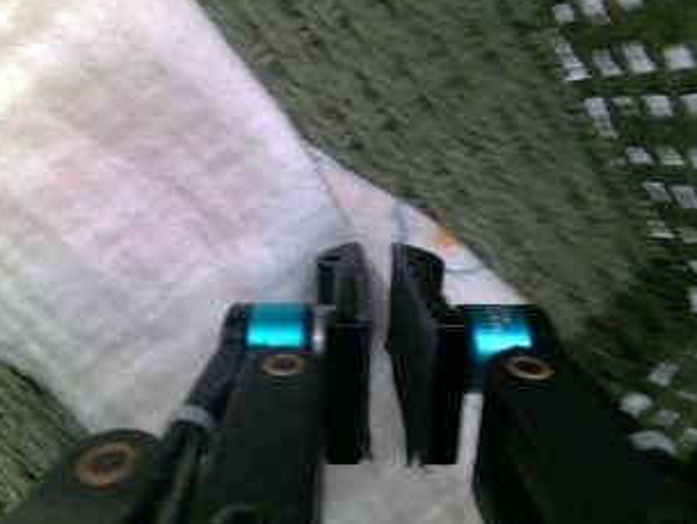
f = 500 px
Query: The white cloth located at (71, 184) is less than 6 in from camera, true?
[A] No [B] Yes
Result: B
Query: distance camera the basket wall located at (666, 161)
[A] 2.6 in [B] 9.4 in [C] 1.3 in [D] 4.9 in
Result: D
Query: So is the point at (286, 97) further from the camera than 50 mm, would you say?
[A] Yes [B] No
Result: A
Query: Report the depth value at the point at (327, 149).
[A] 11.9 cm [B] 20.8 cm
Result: A
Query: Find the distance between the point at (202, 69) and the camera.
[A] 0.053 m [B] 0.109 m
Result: B
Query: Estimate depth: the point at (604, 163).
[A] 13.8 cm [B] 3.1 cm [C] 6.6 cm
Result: A
